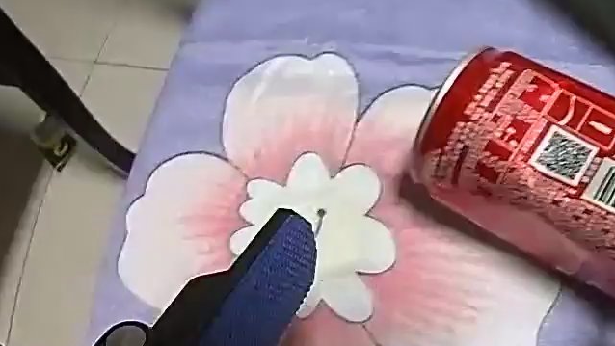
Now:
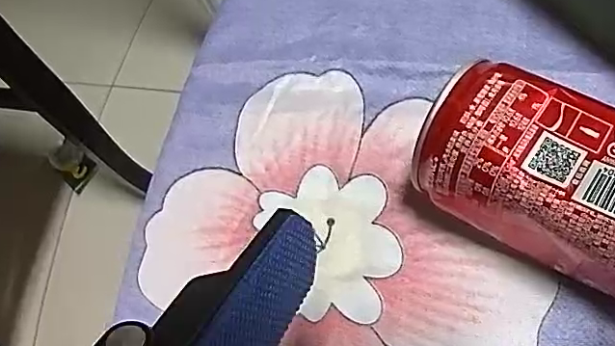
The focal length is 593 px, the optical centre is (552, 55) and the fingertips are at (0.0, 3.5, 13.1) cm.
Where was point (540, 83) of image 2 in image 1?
[549, 74]
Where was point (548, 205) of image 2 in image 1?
[557, 204]
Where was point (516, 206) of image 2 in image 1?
[523, 204]
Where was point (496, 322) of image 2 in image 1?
[495, 323]
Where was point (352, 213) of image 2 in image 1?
[344, 204]
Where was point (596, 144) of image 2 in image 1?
[607, 140]
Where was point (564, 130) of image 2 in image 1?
[574, 124]
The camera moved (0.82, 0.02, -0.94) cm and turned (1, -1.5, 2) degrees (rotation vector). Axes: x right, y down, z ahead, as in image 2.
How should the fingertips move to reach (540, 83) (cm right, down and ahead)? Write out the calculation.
Match in image 1: (549, 74)
Lens distortion: small
With the camera's turn undone = (549, 74) rotated by (-1, 1.5, -2) degrees = (565, 84)
Disparity in x = 565 - 540 = 25 px
Pixels from centre = 565 - 552 = 13 px
Depth = (focal length · move right - pixels from centre · move ahead) / disparity = (593 · 0.82 - 13 · (-0.94)) / 25 = (486.26 - (-12.22)) / 25 = 498.48 / 25 = 19.9 cm
Right of the camera = (x - centre x) · depth / focal length = (540 - 552) · 19.9 / 593 = -0.4 cm
Down from the camera = (y - centre y) · depth / focal length = (83 - 55) · 19.9 / 593 = 0.9 cm
From the fingertips = (right, down, depth) - fingertips = (-0.4, 0.9, 19.9) - (0.0, 3.5, 13.1) = (-0.4, -2.6, 6.8) cm
Between the fingers? no
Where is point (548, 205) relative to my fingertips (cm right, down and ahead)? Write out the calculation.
Match in image 1: (557, 204)
Lens distortion: small
With the camera's turn undone = (557, 204) rotated by (-1, 1.5, -2) degrees = (578, 215)
Disparity in x = 578 - 548 = 30 px
Pixels from centre = 578 - 552 = 26 px
Depth = (focal length · move right - pixels from centre · move ahead) / disparity = (593 · 0.82 - 26 · (-0.94)) / 30 = (486.26 - (-24.44)) / 30 = 510.7 / 30 = 17.0 cm
Right of the camera = (x - centre x) · depth / focal length = (548 - 552) · 17.0 / 593 = -0.1 cm
Down from the camera = (y - centre y) · depth / focal length = (205 - 55) · 17.0 / 593 = 4.3 cm
From the fingertips = (right, down, depth) - fingertips = (-0.1, 4.3, 17.0) - (0.0, 3.5, 13.1) = (-0.1, 0.8, 3.9) cm
Between the fingers? no
